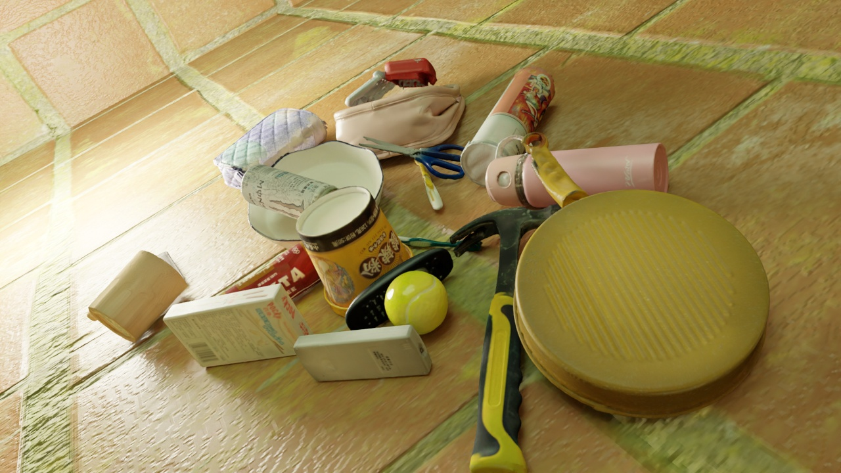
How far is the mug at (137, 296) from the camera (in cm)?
86.2
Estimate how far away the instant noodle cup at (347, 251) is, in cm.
70.2
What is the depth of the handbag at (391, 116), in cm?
102.1
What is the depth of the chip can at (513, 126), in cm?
84.5
